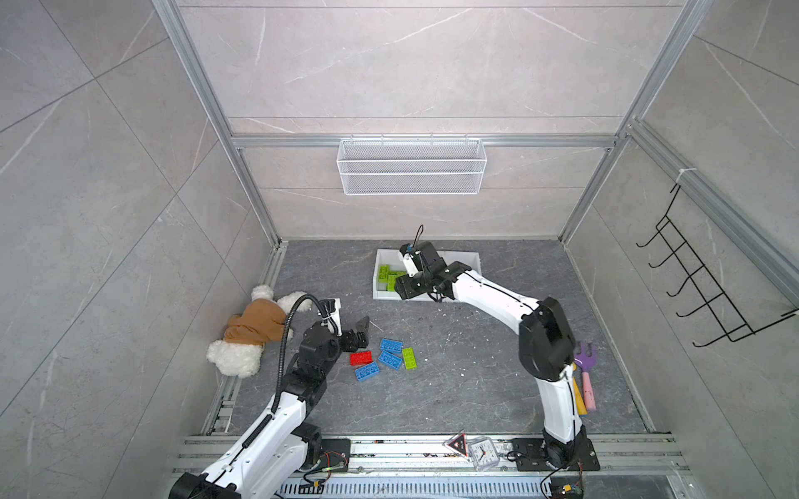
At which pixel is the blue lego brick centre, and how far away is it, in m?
(387, 359), 0.892 m
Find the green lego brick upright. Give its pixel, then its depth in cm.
(410, 359), 90.4 cm
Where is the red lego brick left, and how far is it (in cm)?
(356, 358), 89.3 cm
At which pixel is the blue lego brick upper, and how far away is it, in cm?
(396, 347), 91.9 cm
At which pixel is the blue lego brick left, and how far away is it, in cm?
(363, 374), 87.2 cm
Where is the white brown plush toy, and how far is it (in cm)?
(259, 324), 90.5 cm
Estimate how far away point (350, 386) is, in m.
0.863
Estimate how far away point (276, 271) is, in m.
1.158
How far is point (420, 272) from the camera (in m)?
0.768
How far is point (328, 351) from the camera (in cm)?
65.1
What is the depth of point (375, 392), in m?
0.853
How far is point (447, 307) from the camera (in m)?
1.031
